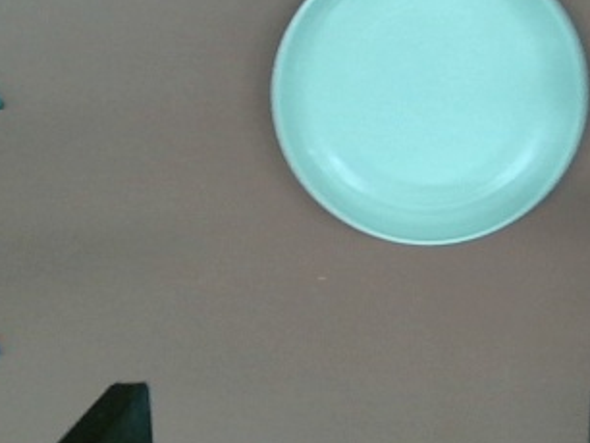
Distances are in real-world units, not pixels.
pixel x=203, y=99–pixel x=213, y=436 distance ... 27.1 cm
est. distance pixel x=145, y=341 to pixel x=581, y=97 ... 36.5 cm
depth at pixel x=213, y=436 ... 62.2 cm
